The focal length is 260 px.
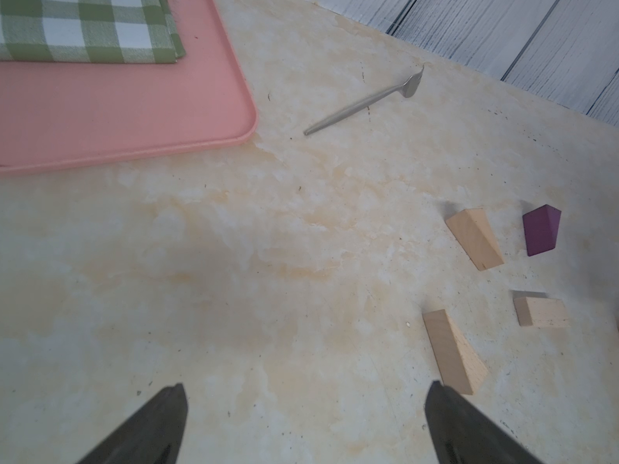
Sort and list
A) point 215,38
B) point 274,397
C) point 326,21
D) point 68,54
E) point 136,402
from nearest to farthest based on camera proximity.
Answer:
point 136,402, point 274,397, point 68,54, point 215,38, point 326,21

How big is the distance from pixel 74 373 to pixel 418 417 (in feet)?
0.824

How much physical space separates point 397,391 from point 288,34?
1.258 ft

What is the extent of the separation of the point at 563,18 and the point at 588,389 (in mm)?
497

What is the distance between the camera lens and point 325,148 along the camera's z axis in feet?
0.935

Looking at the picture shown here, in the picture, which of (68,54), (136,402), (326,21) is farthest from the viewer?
(326,21)

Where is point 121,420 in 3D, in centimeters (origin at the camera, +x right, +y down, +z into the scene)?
(-11.5, 10.8, 15.0)

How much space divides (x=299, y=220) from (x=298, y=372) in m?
0.119

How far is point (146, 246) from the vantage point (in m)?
0.189

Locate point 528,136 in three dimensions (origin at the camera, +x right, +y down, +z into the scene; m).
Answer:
(0.348, -0.143, 0.444)

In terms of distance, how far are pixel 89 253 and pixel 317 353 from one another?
180mm

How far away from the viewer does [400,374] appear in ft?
0.735

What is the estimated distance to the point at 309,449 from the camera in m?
0.180

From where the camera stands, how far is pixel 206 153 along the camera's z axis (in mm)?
232

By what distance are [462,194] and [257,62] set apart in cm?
28.3

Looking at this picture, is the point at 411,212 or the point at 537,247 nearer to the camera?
the point at 411,212

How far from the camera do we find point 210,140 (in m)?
0.237

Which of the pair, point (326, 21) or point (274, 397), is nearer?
point (274, 397)

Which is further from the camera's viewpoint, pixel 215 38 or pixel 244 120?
pixel 215 38

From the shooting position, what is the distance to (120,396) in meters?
0.153

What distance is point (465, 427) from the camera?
7.2 cm

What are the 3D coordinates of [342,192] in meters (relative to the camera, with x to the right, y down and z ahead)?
(0.033, -0.037, 0.272)

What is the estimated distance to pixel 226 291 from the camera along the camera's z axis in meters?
0.198
